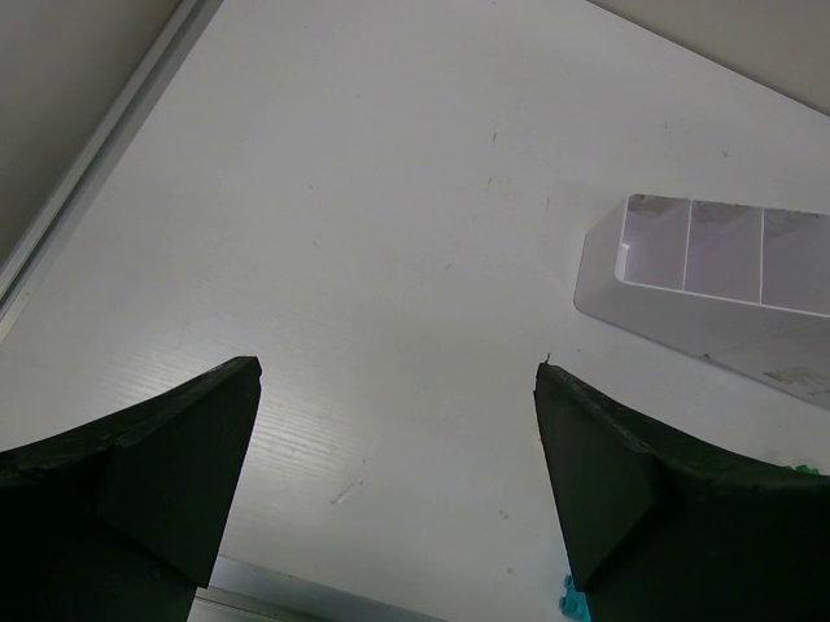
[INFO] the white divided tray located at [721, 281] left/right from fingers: right by 26.6 centimeters
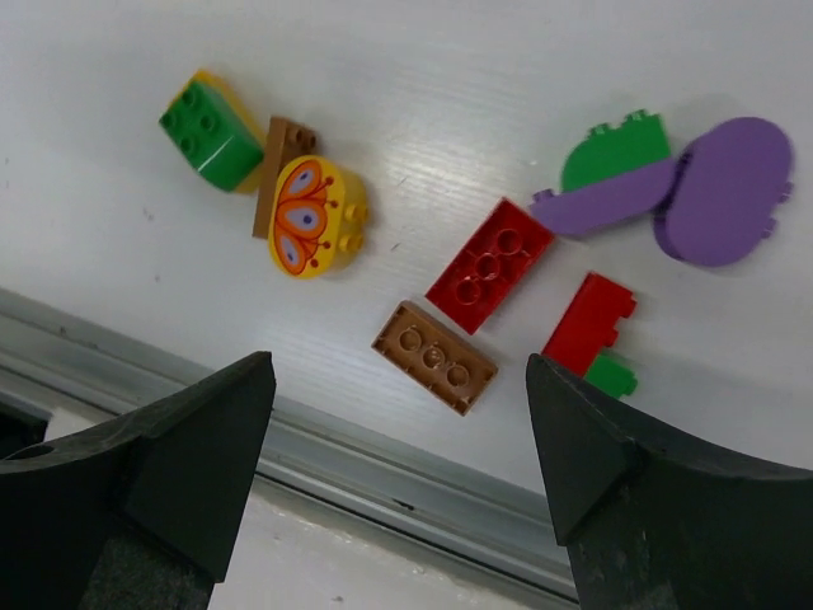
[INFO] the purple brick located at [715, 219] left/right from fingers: right by 13.2 centimeters
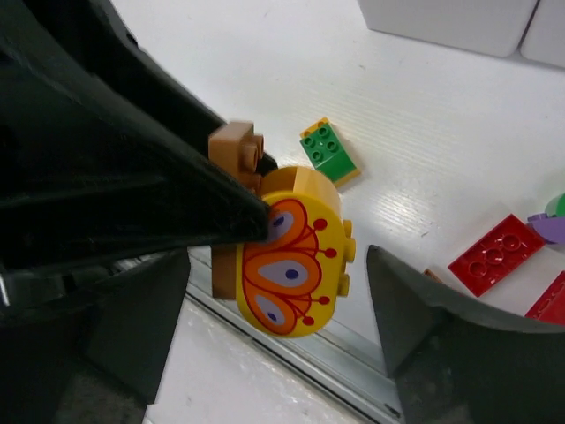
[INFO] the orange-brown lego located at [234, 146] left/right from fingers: left by 1.2 centimeters
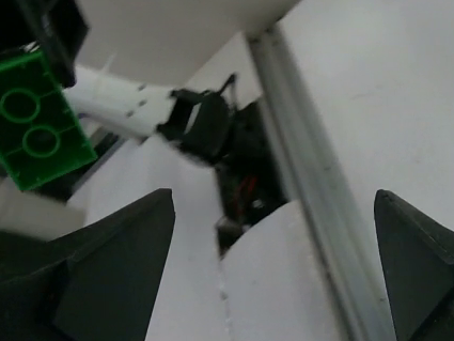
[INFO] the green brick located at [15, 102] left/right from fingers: left by 10.0 centimeters
